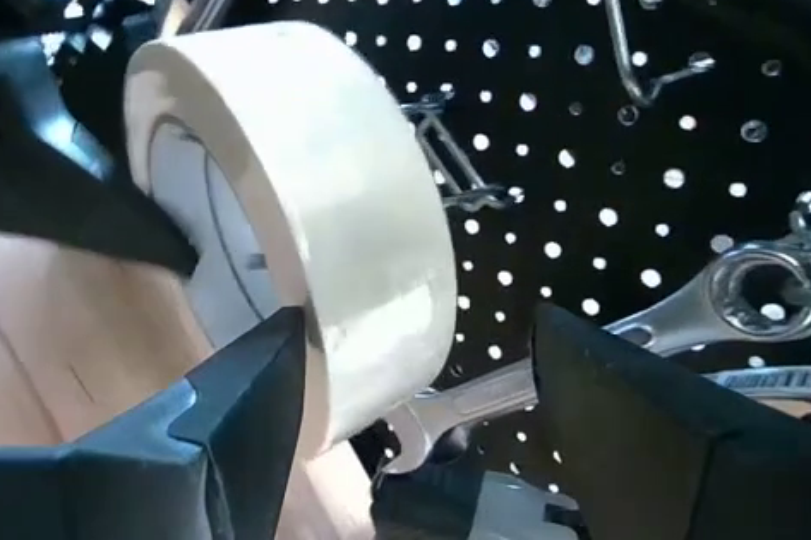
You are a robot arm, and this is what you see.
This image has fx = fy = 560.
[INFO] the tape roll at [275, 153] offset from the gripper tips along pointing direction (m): 0.026
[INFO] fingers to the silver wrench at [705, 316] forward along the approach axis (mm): 26
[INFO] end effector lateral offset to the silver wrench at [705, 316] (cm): 7.2 right
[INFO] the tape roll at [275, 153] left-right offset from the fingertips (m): 0.032 left
